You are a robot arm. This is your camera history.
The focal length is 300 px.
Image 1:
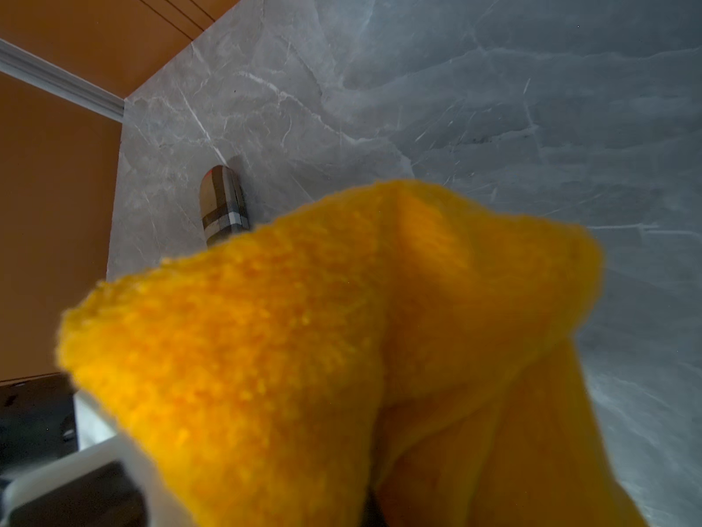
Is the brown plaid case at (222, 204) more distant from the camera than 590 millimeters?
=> nope
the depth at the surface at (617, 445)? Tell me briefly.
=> The camera is 209 millimeters from the surface at (617, 445).
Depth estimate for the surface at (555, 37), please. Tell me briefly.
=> About 245 millimeters.
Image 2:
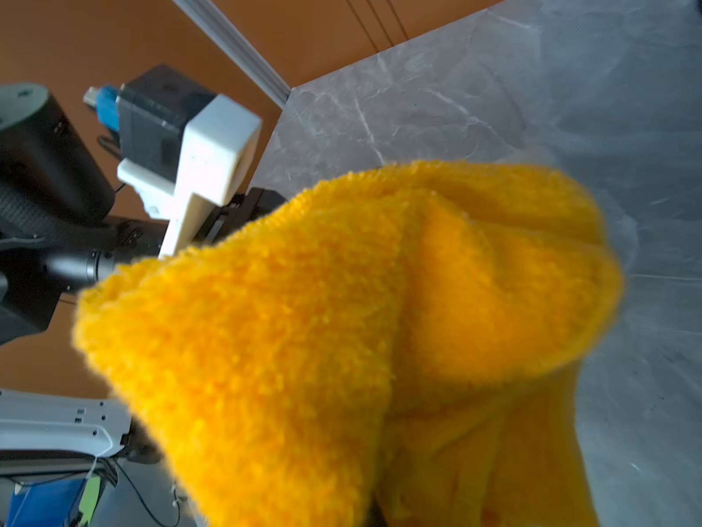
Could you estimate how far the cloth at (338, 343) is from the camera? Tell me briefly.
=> 55 millimeters, roughly.
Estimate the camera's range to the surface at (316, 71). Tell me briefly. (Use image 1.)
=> Around 364 millimeters.
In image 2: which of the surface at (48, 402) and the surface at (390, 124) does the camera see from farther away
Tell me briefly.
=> The more distant is the surface at (390, 124).
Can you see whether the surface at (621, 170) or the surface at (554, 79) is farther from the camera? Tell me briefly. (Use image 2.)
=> The farther one is the surface at (554, 79).
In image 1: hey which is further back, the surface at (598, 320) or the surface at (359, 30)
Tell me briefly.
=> It would be the surface at (359, 30).
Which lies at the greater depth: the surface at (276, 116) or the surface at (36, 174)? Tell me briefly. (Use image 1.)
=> Probably the surface at (36, 174).
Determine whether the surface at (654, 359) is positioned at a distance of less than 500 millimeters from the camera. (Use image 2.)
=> yep
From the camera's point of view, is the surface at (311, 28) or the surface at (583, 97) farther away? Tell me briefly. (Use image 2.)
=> Probably the surface at (311, 28).
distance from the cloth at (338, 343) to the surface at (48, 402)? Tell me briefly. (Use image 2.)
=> Approximately 497 millimeters.
